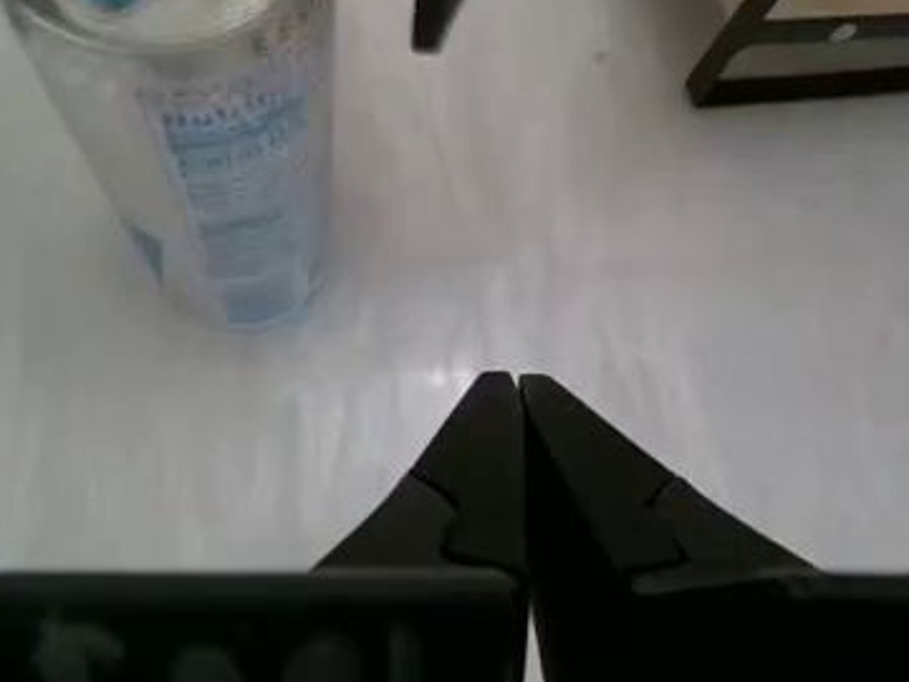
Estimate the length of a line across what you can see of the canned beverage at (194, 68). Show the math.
Physical span ≈ 4.9 cm
Edges: (39, 68), (332, 68)
Apparent span = 332 − 39 = 293 px
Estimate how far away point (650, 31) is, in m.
0.30
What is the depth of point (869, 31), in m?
0.26
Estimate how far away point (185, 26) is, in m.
0.12
